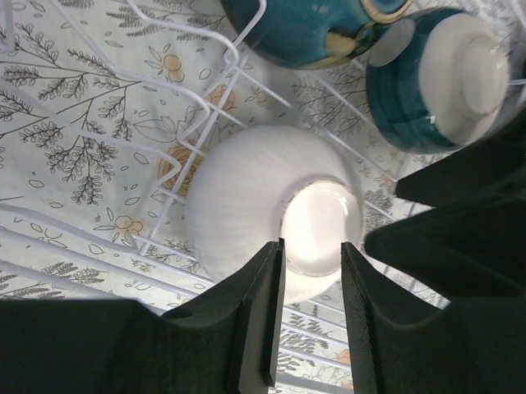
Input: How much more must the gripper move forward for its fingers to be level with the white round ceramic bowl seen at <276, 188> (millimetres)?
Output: 42 millimetres
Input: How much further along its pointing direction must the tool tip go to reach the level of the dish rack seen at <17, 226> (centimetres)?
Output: 3.4 centimetres
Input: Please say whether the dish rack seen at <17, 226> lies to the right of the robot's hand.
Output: no
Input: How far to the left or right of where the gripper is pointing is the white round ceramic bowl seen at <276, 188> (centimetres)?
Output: left: 1.8 centimetres
